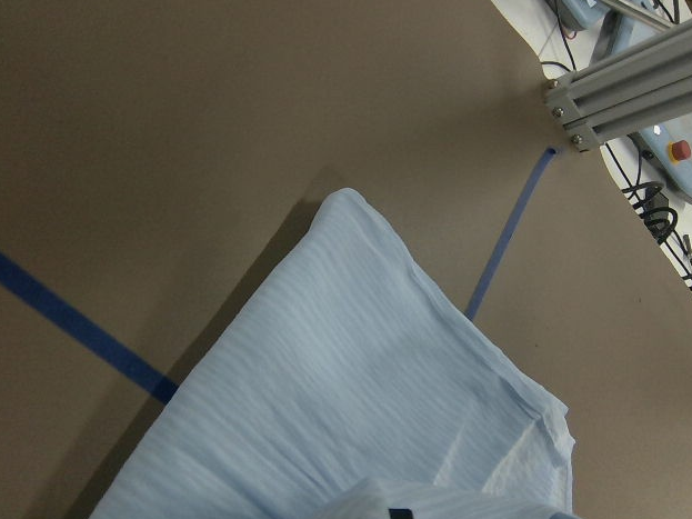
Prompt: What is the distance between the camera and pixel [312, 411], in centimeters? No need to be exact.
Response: Approximately 29 cm.

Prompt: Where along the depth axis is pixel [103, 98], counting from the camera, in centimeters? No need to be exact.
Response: Approximately 25 cm.

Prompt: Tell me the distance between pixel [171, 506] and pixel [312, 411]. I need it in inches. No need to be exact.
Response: Approximately 3 in.

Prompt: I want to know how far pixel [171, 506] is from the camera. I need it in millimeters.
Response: Approximately 231 mm.

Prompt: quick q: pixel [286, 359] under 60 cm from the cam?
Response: Yep.

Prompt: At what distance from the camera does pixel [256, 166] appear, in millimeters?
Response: Approximately 294 mm.

